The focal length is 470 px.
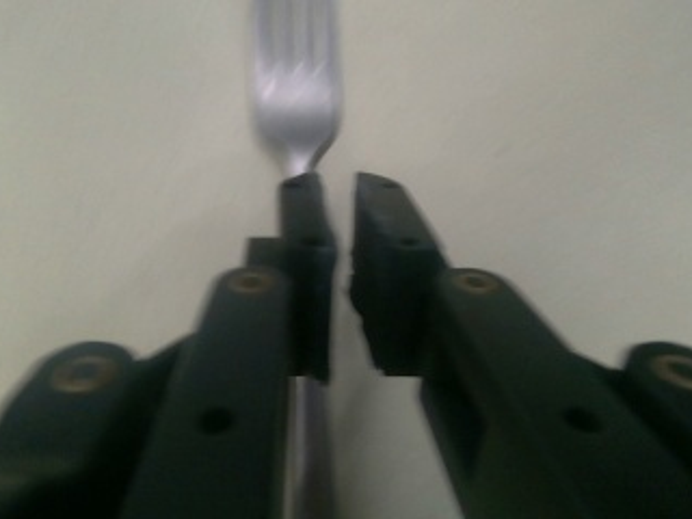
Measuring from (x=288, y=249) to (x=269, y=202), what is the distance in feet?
0.140

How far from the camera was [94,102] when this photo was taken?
12.0cm

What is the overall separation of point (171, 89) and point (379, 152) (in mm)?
59

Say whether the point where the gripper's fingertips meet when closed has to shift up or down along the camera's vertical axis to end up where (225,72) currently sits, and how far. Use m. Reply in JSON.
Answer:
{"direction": "up", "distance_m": 0.047}

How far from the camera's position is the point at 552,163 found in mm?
140

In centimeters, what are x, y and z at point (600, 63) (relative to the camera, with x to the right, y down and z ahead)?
(7.4, -5.8, 14.4)

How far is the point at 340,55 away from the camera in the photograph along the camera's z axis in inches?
5.17

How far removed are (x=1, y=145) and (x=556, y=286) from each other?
0.156 m

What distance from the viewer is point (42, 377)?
0.059 m

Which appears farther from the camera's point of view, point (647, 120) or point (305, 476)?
point (647, 120)

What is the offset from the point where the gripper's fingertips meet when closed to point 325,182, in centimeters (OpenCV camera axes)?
(-0.1, -1.6, 2.0)

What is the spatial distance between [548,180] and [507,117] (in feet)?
0.070

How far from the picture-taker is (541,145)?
13.9 cm

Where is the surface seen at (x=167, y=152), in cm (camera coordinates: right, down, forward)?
(-4.8, -2.9, 12.2)

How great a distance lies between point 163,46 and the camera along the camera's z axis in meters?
0.123

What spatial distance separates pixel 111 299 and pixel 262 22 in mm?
86

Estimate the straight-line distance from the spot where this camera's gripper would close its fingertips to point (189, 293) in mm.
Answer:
41

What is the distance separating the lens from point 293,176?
0.414ft

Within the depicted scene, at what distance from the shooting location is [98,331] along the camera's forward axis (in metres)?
0.116

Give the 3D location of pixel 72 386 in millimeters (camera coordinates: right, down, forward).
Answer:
(-36, 16, 58)

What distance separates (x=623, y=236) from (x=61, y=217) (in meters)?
0.156

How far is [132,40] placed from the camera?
0.400 ft

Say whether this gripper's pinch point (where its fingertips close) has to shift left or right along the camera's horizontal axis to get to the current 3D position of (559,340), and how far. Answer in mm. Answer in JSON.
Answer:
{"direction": "right", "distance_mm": 35}

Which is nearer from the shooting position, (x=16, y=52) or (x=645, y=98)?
(x=16, y=52)

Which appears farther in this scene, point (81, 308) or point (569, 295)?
point (569, 295)
